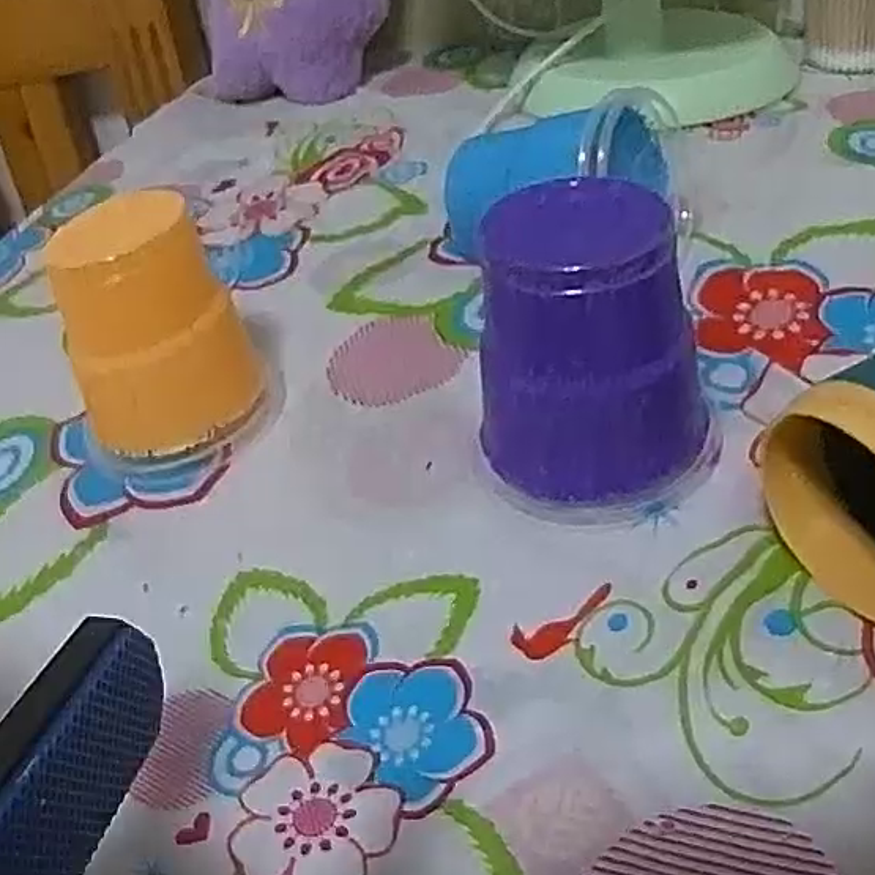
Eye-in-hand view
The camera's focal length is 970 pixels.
### How about the purple cup at pixel column 590, row 344, does it exceed 30 millimetres across? Write 1 for yes and 0 for no.
1

### Which object, the orange cup at pixel column 153, row 328 or the purple cup at pixel column 590, row 344, has more distance to the camera?
orange cup

### Before I go further, how long is the purple cup at pixel column 590, row 344 in millimetres? Number only.
94

